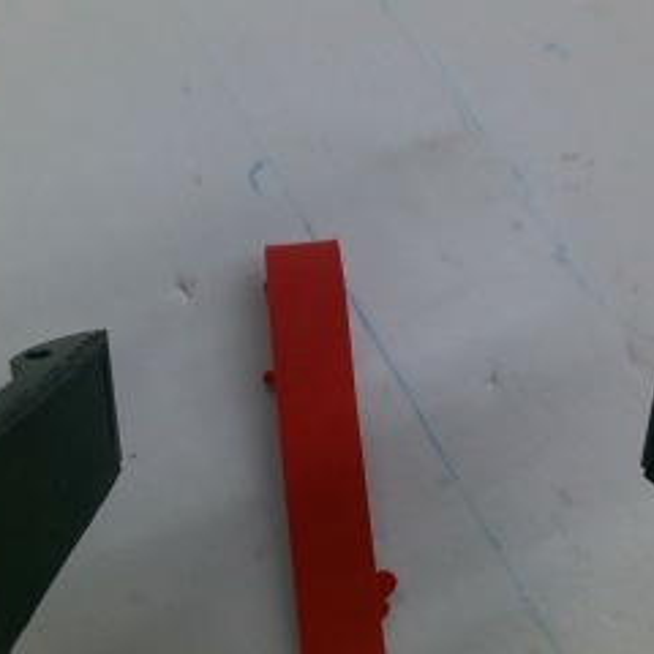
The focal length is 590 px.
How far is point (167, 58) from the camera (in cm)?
15.5
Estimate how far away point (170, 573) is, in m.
0.120
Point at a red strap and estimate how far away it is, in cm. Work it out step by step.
Location: (344, 606)
Edge pixels: (282, 454), (361, 445)
Size in pixels = √((361 - 282)² + (454 - 445)²) = 80 px
Physical size ≈ 1.6 cm
Depth = focal length × physical size / size in pixels = 590 × 1.6 / 80 = 11.8 cm
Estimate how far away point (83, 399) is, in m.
0.083
